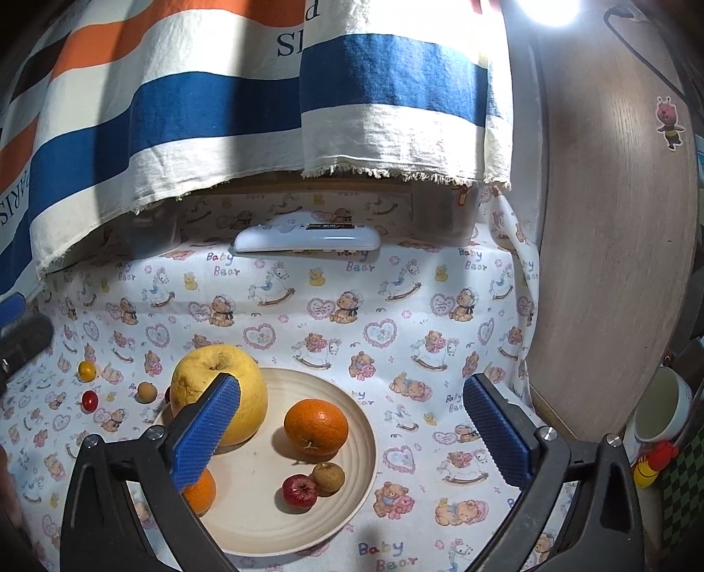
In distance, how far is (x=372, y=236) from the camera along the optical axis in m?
0.240

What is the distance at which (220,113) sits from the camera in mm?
183

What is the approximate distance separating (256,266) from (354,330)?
12.3 centimetres

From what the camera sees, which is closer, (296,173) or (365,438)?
(365,438)

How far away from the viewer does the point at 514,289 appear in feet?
0.975

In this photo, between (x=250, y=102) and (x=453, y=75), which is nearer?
(x=453, y=75)

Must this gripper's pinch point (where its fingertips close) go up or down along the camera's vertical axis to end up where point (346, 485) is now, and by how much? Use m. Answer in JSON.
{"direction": "down", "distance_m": 0.105}

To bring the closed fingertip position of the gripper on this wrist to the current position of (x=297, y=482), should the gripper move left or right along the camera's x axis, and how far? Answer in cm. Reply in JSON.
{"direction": "left", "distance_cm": 3.8}

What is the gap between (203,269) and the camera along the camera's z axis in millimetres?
241

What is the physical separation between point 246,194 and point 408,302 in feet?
0.876

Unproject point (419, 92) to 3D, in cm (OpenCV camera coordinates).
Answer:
(4.9, -14.9, 15.1)

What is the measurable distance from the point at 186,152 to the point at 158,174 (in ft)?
0.095

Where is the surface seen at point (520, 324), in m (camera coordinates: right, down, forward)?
(0.218, 0.036, 0.299)

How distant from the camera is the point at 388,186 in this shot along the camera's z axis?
14.64 inches

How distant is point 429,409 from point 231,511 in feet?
0.754

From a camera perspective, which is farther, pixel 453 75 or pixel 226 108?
pixel 226 108

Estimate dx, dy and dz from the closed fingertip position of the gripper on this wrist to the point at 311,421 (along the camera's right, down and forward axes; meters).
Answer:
(-0.031, 0.055, 0.052)

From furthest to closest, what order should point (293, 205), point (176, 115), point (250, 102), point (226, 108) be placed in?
point (293, 205), point (250, 102), point (226, 108), point (176, 115)

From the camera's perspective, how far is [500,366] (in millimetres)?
316

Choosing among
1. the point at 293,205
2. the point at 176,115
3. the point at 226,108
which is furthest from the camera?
the point at 293,205

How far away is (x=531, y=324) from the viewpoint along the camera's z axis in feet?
0.872

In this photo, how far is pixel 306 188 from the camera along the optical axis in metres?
0.360

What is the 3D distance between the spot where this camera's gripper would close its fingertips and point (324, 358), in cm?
17.4

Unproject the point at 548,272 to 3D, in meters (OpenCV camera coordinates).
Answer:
(0.233, -0.029, 0.256)

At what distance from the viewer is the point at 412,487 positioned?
16.9 cm

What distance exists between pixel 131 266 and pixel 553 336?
490 millimetres

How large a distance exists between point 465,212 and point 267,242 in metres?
0.208
